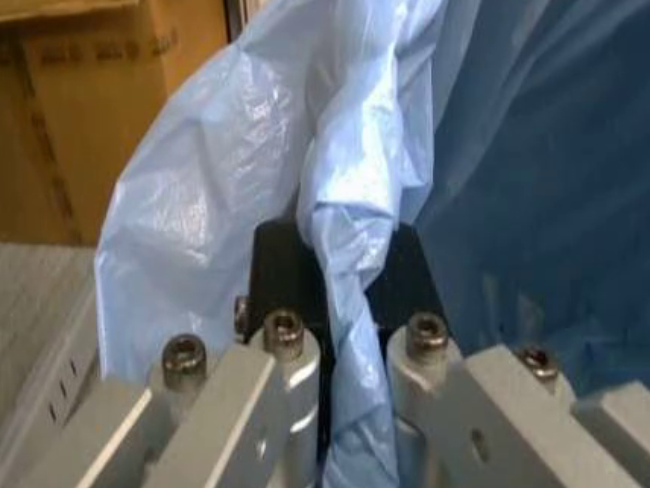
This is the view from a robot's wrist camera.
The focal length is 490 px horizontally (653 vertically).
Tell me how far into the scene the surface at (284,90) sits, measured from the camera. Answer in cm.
Roughly 14.9 centimetres
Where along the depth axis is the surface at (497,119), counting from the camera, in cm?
Roughly 19.9 centimetres
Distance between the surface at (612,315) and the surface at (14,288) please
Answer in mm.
Roughly 906 millimetres
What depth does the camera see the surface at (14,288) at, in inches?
Roughly 32.7 inches
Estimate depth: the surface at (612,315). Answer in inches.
Roughly 9.1 inches
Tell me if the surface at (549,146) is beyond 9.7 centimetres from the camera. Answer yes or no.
Yes
